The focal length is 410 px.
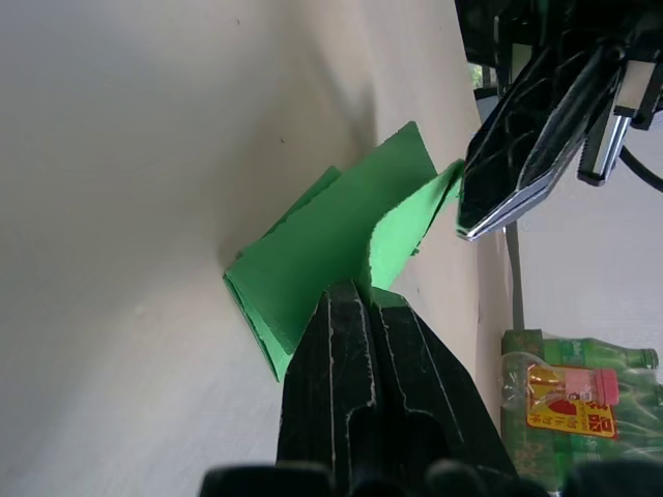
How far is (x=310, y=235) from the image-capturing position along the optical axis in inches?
4.83

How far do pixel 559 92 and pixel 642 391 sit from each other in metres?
0.417

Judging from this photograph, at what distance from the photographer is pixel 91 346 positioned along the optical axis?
0.078m

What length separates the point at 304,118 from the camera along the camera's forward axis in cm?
14.9

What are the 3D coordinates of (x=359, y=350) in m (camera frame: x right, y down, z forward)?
(0.005, 0.017, 0.066)

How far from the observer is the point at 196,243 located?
0.331 ft

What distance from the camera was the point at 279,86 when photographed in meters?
0.137

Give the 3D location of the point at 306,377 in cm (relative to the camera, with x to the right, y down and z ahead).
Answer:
(-0.4, 2.1, 6.4)

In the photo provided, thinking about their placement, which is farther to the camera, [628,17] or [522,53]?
[522,53]

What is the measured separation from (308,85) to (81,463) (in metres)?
0.135

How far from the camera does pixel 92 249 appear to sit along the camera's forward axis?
0.080m

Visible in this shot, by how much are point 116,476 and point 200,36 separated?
105 mm

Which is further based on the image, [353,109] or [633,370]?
[633,370]

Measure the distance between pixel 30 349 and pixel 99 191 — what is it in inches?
1.25

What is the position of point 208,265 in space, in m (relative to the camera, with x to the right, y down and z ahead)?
(-0.031, 0.005, 0.104)

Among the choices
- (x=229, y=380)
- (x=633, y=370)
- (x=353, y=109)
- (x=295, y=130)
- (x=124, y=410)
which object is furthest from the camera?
(x=633, y=370)

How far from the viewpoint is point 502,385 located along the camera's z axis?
42.9 centimetres

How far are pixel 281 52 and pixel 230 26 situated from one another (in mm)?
26

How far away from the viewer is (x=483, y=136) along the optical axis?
0.123m

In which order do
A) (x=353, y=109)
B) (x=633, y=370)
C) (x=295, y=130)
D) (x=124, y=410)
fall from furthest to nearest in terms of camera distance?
1. (x=633, y=370)
2. (x=353, y=109)
3. (x=295, y=130)
4. (x=124, y=410)

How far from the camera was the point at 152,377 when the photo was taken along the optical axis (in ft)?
0.290

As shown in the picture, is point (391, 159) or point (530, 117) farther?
point (391, 159)

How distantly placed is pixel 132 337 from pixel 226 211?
0.040m
